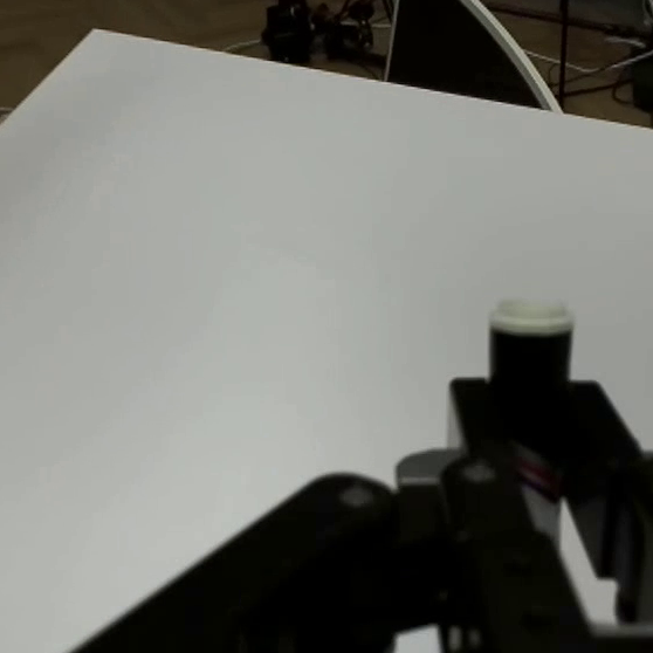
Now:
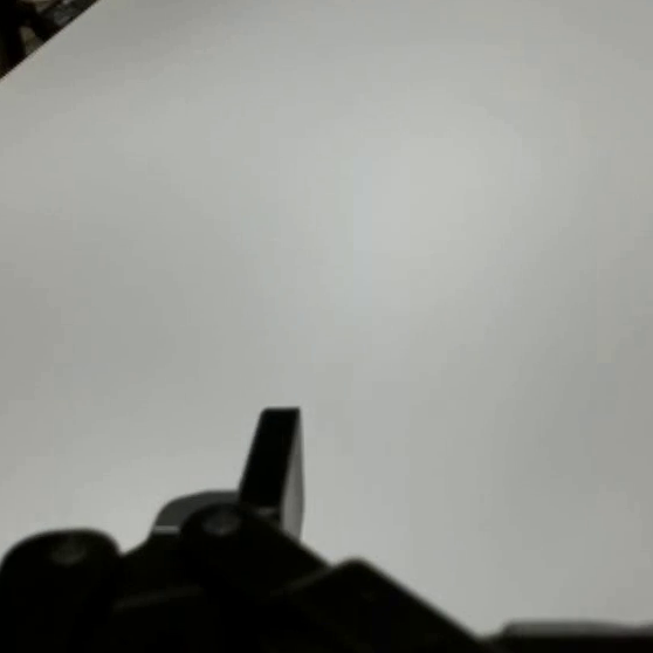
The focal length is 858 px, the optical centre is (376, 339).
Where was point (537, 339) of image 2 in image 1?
[378, 440]
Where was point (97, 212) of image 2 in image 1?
out of view
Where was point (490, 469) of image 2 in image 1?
hidden
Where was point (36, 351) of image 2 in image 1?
out of view
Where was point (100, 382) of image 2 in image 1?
out of view
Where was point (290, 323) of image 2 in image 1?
[143, 482]
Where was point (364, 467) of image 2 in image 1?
hidden
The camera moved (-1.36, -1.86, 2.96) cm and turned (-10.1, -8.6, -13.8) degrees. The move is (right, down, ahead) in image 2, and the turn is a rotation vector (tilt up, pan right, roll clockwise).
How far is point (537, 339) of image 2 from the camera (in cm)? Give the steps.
Match in image 1: (378, 440)
Lens distortion: small
Corrected for the turn = (378, 440) rotated by (10.1, 8.6, 13.8) degrees = (500, 303)
Shift in x = 500 - 537 = -37 px
Pixels from centre = 500 - 376 = 124 px
Depth = (focal length * move right - pixels from centre * move ahead) / shift = (858 * (-1.36) - 124 * 2.96) / (-37) = (-1166.88 - 367.04) / (-37) = -1533.92 / (-37) = 41.5 cm
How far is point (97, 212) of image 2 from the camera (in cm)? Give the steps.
Match in image 1: out of view, so can't triangulate
Depth: about 41.1 cm
